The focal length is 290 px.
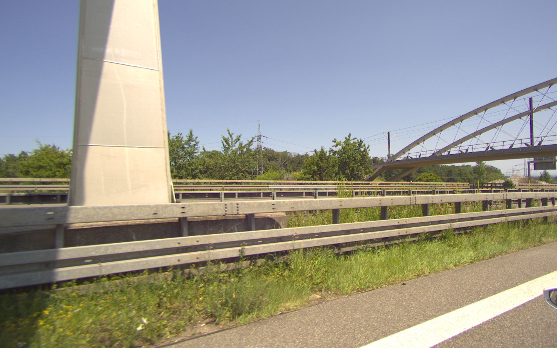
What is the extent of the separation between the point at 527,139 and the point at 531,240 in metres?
47.8

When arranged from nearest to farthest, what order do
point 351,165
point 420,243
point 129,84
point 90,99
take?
1. point 90,99
2. point 129,84
3. point 420,243
4. point 351,165

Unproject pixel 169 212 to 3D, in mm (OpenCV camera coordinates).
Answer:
(-1388, 430, 3561)

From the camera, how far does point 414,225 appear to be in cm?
570

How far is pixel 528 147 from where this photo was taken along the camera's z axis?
121ft

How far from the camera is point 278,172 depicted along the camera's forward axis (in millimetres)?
29021

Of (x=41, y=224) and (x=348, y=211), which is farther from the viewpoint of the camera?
(x=348, y=211)

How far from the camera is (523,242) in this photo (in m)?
6.75

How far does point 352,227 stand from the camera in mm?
4970

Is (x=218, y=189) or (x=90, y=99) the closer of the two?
(x=90, y=99)

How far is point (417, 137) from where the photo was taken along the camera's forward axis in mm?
54915

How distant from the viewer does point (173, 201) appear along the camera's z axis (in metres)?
3.82

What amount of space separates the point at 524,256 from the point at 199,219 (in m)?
6.03

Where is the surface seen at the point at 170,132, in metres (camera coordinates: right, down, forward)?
(-9.53, -3.61, 24.68)

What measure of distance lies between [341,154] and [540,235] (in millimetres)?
26091

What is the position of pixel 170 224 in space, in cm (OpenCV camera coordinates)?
(-146, 62, 380)

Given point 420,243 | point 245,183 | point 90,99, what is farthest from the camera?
point 245,183

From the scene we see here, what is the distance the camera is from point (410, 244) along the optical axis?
5.68 meters

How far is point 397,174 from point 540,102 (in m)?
32.0

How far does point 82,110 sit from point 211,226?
2.27 metres

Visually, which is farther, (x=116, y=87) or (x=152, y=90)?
(x=152, y=90)

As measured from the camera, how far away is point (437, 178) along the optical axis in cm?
4307

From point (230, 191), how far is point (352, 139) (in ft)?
104
